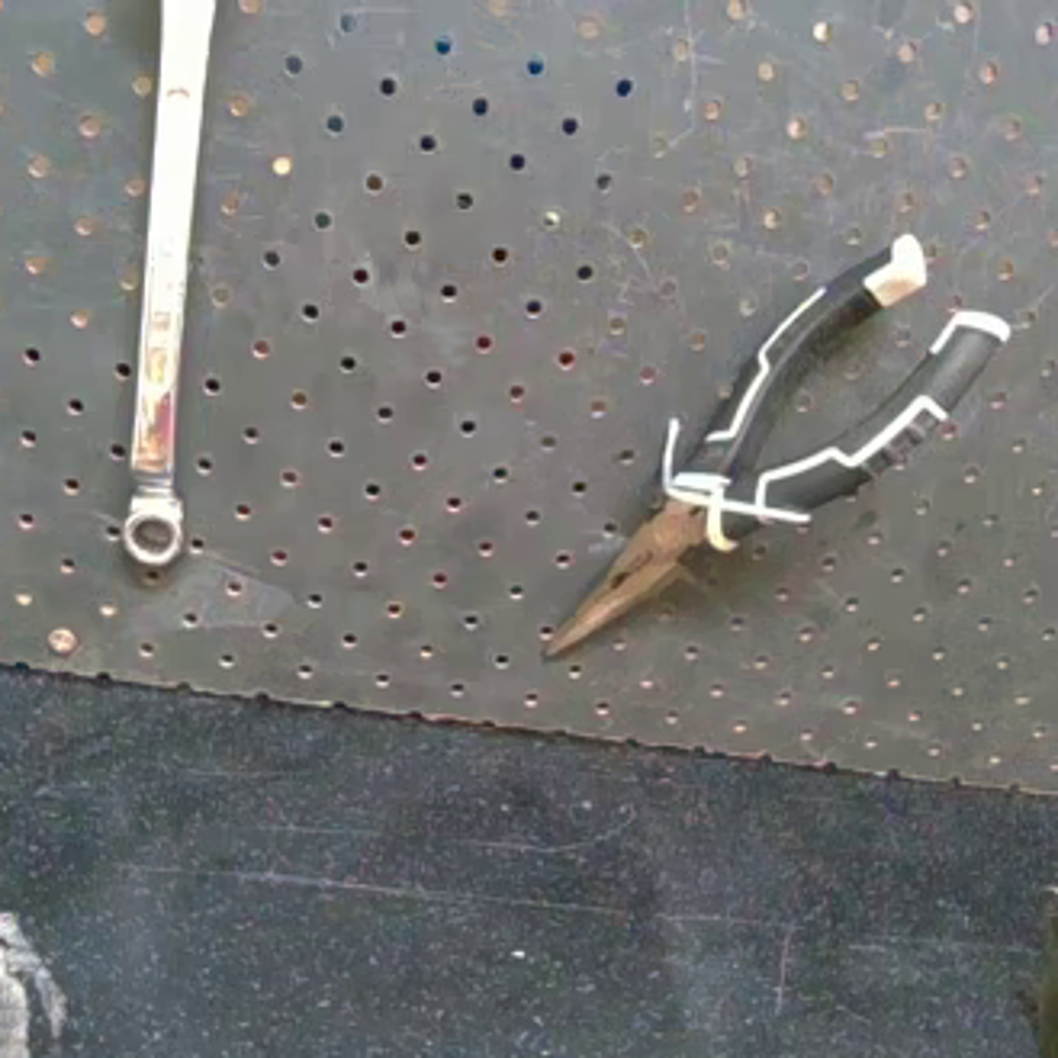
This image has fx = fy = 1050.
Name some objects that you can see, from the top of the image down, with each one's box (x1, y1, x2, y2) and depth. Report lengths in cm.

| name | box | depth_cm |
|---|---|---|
| silver metal wrench | [122, 0, 215, 566] | 32.1 |
| black needle-nose pliers | [543, 235, 1010, 656] | 31.9 |

